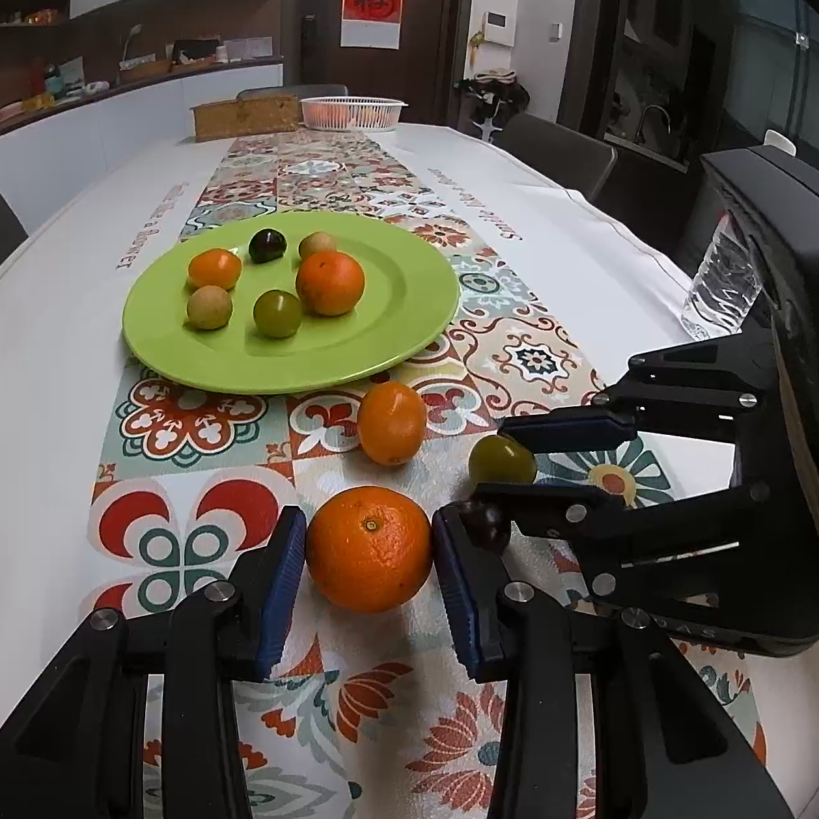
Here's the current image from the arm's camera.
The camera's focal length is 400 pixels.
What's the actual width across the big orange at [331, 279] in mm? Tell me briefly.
I'd say 40 mm.
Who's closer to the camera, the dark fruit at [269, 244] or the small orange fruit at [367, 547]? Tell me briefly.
Going with the small orange fruit.
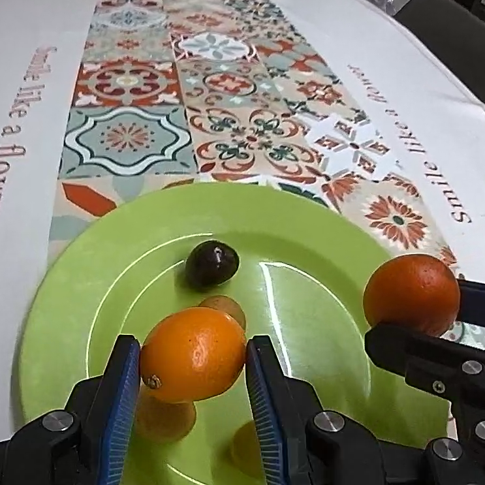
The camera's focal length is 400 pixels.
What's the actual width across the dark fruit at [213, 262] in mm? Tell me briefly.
I'd say 30 mm.
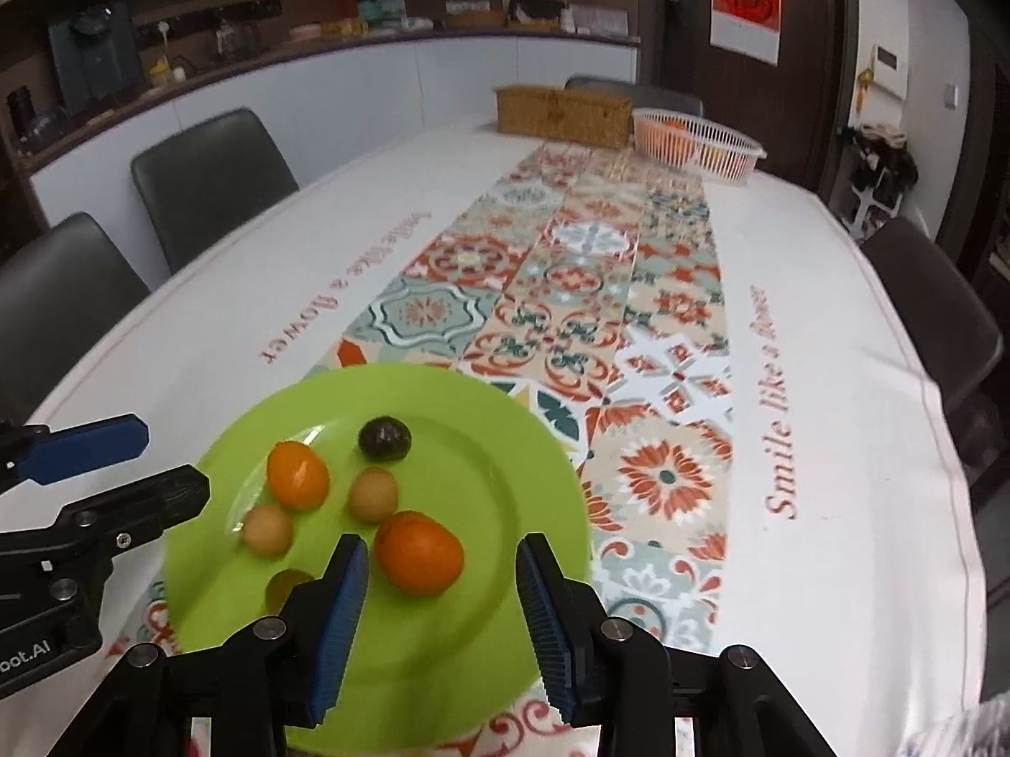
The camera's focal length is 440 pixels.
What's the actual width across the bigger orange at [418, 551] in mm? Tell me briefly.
I'd say 41 mm.
